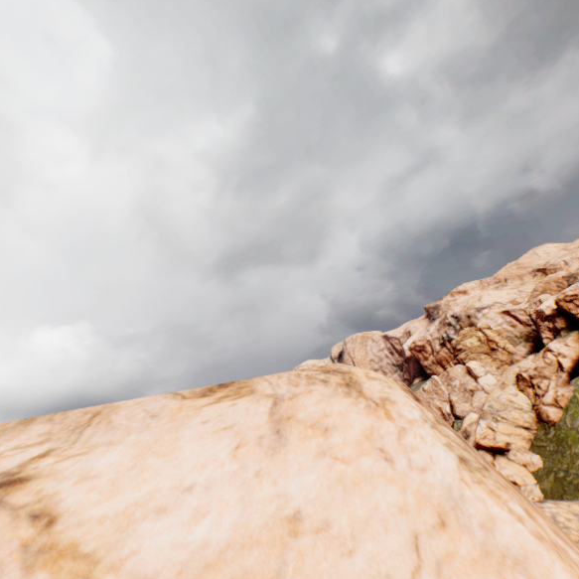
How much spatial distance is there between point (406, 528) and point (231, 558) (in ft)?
5.96

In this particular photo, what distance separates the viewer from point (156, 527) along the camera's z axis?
126 inches

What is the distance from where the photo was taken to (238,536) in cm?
319

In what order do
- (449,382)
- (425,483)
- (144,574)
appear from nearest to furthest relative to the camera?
(144,574) < (425,483) < (449,382)

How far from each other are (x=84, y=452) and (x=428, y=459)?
14.5 ft

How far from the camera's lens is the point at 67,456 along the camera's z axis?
155 inches

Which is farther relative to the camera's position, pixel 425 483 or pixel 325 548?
pixel 425 483

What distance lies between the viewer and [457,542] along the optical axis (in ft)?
10.9

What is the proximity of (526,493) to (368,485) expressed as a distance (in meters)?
32.7

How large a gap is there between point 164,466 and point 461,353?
160 ft

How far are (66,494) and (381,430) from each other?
13.1 feet

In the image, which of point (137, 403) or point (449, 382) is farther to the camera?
point (449, 382)

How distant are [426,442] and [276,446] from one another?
7.28ft

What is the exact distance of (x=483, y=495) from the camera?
12.8 feet

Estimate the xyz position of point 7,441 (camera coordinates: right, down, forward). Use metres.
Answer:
(-3.53, 1.91, 4.17)

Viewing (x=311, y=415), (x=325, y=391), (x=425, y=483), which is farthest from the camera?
(x=325, y=391)

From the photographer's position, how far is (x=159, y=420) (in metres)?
4.67

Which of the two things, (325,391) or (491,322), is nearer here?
(325,391)

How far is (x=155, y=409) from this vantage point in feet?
16.2

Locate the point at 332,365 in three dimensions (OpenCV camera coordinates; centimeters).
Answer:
(92, 164, 678)

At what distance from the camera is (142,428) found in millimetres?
4483

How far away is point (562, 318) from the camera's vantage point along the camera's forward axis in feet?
111

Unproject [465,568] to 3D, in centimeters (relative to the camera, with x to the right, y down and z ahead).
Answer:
(170, 269, 308)
